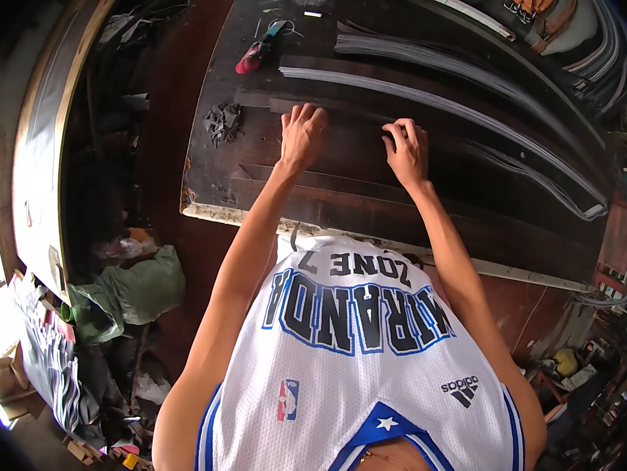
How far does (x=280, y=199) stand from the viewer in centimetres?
39.6

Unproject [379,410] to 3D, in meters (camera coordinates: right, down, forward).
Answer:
(0.054, 0.147, 0.158)

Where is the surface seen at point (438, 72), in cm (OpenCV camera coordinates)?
(26.8, -35.5, 38.3)

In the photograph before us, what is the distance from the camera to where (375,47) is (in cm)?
38.6

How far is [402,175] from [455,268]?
196 mm

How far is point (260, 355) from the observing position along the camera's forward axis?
219mm

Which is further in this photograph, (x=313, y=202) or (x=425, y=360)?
(x=313, y=202)

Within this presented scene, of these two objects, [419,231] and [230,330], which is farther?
[419,231]

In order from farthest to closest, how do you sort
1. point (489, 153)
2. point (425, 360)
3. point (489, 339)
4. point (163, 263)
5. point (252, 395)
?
point (163, 263) > point (489, 153) > point (489, 339) > point (425, 360) > point (252, 395)

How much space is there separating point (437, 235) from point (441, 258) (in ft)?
0.132

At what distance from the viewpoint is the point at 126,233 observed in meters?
1.177

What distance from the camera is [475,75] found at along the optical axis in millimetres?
377

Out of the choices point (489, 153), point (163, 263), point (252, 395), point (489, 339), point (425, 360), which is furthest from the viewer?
point (163, 263)

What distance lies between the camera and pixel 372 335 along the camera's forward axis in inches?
9.25

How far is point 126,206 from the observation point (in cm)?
118.3

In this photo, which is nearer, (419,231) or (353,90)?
(353,90)

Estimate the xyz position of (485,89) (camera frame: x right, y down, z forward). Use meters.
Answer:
(0.405, -0.349, 0.385)

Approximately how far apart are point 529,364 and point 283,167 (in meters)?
3.516

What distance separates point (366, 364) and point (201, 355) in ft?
0.601

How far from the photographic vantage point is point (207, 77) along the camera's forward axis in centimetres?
43.7

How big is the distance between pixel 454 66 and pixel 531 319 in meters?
2.346

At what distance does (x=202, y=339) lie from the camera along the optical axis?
0.842 feet

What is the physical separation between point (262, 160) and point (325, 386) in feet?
1.446
